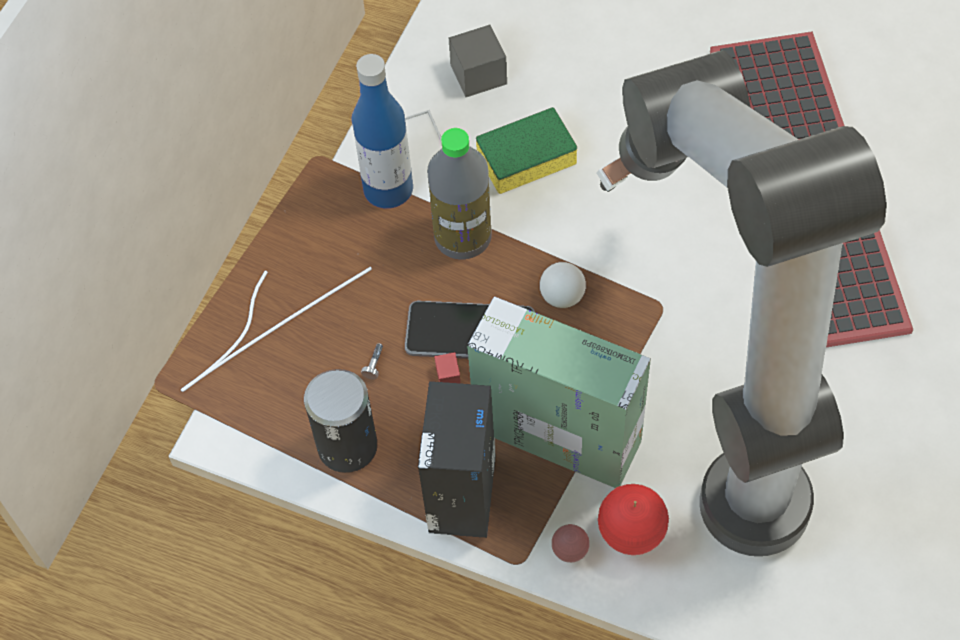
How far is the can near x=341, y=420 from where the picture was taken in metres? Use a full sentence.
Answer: The distance between the lens and the can near x=341, y=420 is 1.70 m.
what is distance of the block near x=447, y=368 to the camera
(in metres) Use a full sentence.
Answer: Seen from the camera, the block near x=447, y=368 lies at a depth of 1.83 m.
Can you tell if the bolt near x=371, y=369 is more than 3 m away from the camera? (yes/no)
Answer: No
